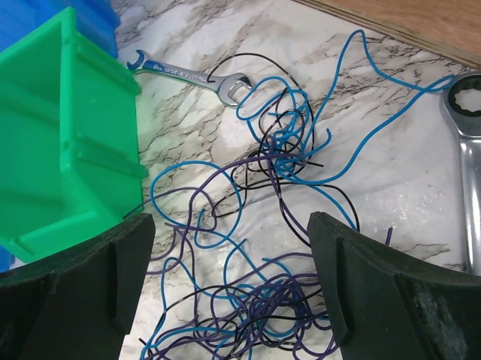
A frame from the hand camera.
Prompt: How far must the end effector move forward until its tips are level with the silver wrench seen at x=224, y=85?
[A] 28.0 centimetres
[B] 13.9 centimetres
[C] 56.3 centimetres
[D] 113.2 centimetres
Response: B

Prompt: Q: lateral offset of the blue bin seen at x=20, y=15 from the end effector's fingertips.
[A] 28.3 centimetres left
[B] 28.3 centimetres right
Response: A

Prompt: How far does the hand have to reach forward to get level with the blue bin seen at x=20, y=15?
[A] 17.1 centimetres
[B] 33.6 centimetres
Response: B

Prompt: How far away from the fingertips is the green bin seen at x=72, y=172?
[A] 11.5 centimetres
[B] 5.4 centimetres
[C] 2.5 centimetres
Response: A

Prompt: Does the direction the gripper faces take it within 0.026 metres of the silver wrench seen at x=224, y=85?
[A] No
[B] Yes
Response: B

